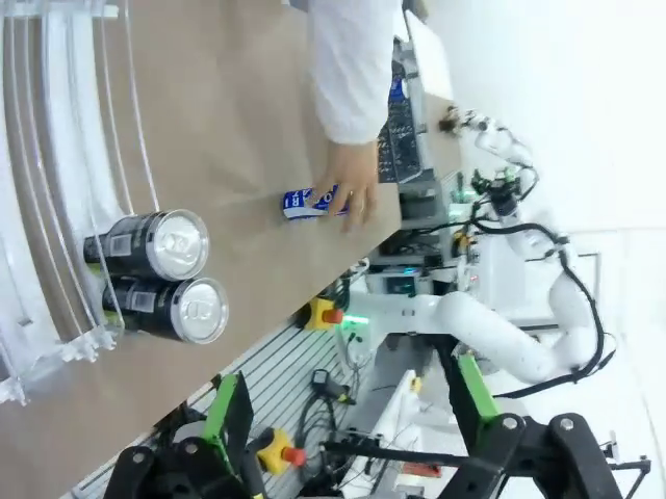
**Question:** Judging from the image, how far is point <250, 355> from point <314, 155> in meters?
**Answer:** roughly 0.43 meters

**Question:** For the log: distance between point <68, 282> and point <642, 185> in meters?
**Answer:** roughly 4.60 meters

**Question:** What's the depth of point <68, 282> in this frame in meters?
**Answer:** roughly 0.31 meters

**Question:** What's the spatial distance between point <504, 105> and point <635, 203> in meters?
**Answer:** roughly 1.83 meters

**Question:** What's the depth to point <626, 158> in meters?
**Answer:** roughly 3.11 meters

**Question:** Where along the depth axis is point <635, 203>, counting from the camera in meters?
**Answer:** roughly 3.17 meters

